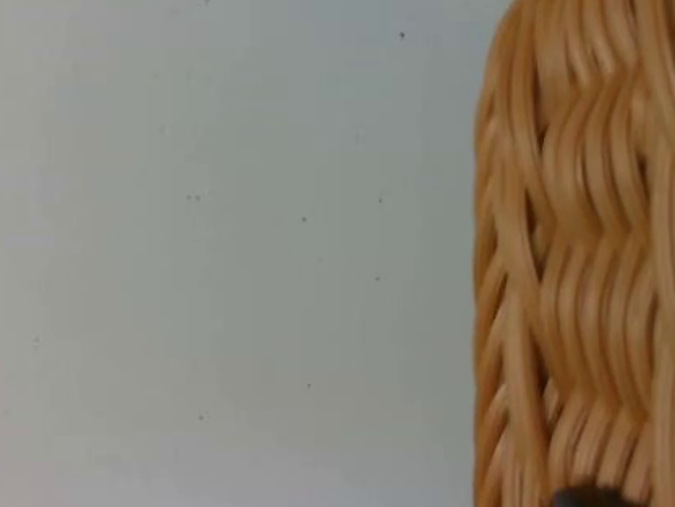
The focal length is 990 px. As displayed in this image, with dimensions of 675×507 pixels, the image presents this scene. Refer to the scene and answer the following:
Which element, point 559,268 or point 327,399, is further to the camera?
point 327,399

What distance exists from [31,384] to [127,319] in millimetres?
30

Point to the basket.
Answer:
[645, 272]

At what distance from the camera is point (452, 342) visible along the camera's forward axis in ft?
1.044

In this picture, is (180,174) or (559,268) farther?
(180,174)

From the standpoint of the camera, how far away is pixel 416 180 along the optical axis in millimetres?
314

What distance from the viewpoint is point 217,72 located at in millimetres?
285

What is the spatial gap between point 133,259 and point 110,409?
0.041 metres

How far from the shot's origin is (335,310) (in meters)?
0.300

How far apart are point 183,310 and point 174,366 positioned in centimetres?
1.6

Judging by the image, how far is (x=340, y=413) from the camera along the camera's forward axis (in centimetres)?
29.9

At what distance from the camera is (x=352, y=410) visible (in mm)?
301

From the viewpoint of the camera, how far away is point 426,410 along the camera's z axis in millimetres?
313

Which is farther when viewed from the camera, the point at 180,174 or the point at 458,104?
the point at 458,104

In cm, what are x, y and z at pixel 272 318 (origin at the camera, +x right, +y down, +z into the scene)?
(-1.9, 1.9, 28.9)

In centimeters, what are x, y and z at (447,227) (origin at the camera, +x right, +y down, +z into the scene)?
(3.5, -0.8, 31.8)

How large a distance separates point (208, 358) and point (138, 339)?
0.021 metres

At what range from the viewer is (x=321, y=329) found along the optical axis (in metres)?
0.297
